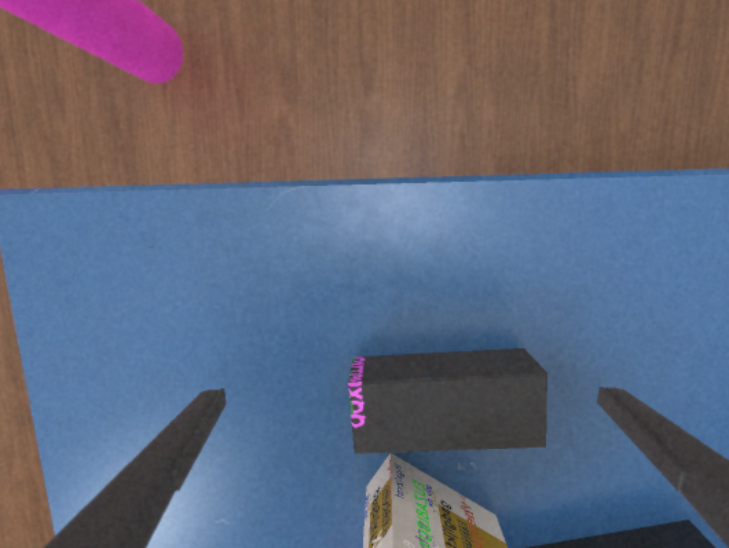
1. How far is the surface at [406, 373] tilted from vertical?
1°
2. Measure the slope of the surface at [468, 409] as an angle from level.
0°
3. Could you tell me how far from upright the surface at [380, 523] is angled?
0°
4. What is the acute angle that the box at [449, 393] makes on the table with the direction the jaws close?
3°
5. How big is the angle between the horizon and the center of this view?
81°
